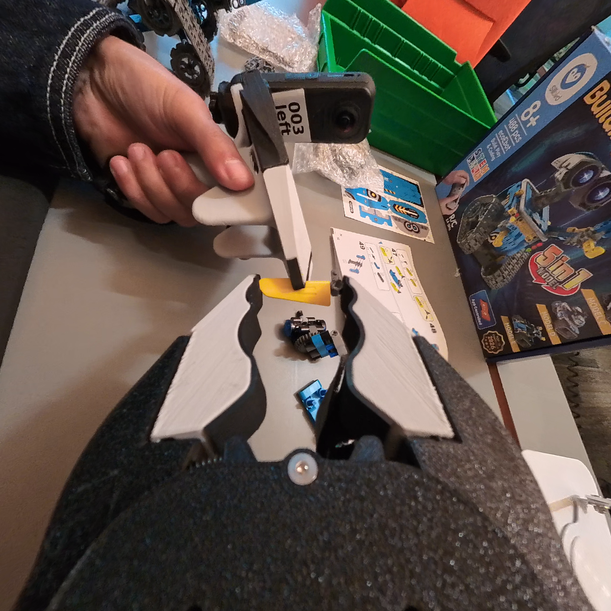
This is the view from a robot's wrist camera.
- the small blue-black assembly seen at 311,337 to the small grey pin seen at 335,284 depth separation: 7.8 cm
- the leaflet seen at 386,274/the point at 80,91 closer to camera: the point at 80,91
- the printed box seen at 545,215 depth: 30.1 cm
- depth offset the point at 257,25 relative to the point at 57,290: 19.3 cm
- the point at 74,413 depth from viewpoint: 16.3 cm
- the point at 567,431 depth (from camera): 37.8 cm
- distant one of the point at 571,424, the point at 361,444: the point at 571,424
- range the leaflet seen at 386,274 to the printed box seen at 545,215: 19.3 cm
